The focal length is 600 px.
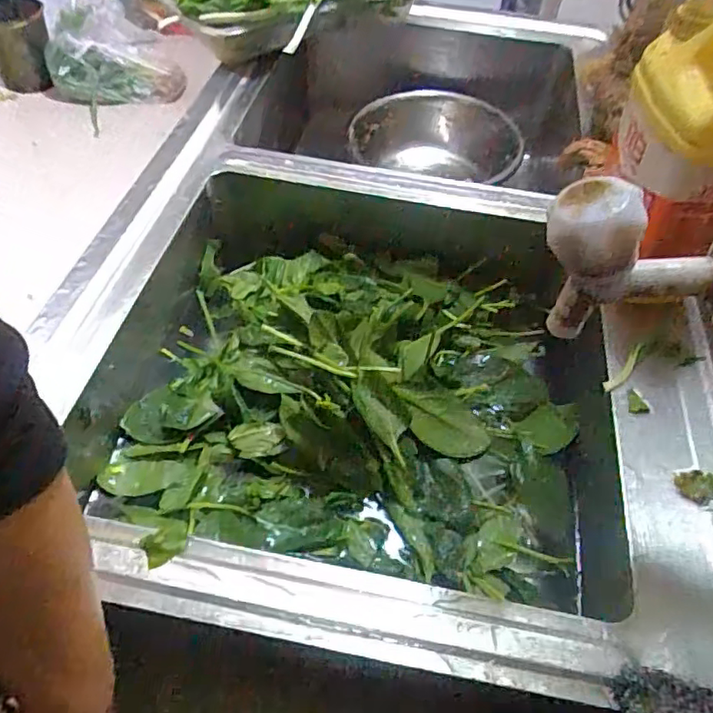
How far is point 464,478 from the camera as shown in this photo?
53.4cm

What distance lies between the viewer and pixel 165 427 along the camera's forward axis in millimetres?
543

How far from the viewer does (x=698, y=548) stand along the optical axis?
1.358 feet

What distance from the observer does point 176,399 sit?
56.3cm

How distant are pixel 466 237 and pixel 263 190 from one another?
230 mm

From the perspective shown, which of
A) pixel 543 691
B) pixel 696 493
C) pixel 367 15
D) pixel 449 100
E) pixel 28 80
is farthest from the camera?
pixel 28 80

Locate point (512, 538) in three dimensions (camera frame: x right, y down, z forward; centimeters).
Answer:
(13.3, 15.5, 50.8)

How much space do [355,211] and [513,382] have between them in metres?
0.254

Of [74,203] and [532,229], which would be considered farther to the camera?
[74,203]

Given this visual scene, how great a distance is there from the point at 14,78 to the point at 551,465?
2.200m

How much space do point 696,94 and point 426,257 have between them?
0.970 ft

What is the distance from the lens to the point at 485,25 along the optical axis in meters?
0.896

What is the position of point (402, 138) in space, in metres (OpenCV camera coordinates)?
(0.073, -0.349, 0.955)

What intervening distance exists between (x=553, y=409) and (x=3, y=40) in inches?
83.99

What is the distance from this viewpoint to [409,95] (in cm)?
94.3

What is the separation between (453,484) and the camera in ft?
1.729

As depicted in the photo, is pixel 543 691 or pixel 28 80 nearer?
pixel 543 691

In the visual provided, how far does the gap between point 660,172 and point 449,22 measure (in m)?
0.574

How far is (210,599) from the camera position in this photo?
36.4 centimetres

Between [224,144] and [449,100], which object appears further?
[449,100]

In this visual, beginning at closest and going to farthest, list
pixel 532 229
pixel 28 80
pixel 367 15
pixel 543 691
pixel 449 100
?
pixel 543 691 → pixel 532 229 → pixel 367 15 → pixel 449 100 → pixel 28 80

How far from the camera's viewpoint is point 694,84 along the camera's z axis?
0.437m

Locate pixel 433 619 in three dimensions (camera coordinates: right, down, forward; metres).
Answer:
(0.047, 0.161, 0.364)
